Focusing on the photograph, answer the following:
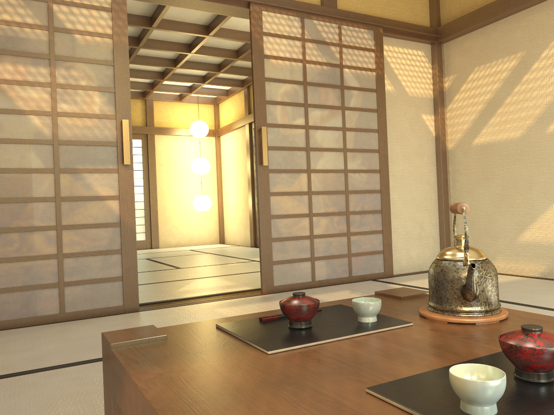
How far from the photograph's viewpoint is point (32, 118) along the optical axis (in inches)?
117

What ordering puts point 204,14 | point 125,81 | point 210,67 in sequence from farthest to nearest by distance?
1. point 210,67
2. point 204,14
3. point 125,81

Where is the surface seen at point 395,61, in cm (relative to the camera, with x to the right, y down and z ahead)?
(112, -139, 454)

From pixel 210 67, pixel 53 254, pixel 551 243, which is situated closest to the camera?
pixel 53 254

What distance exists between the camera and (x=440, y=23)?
4.74 metres

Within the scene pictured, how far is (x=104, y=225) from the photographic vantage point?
316cm

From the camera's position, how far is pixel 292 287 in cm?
382

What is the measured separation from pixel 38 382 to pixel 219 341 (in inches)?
46.5

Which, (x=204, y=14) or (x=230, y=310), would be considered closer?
(x=230, y=310)

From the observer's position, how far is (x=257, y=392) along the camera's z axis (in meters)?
0.78

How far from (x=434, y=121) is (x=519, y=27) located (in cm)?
110

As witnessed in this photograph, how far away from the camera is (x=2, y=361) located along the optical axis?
219 cm

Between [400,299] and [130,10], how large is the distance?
5.25 metres

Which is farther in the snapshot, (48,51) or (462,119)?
(462,119)

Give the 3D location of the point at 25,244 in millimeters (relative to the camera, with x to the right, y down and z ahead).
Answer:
(-1545, 227, 2943)

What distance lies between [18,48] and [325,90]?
227 centimetres

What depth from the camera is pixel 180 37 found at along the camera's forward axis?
646 centimetres

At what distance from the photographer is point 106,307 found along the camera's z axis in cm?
315

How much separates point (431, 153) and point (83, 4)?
3314 millimetres

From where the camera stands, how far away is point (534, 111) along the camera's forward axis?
156 inches

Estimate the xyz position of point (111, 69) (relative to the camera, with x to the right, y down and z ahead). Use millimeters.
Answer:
(-1107, -922, 3213)

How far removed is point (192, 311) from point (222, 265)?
2722 mm

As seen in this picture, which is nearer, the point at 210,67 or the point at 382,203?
the point at 382,203
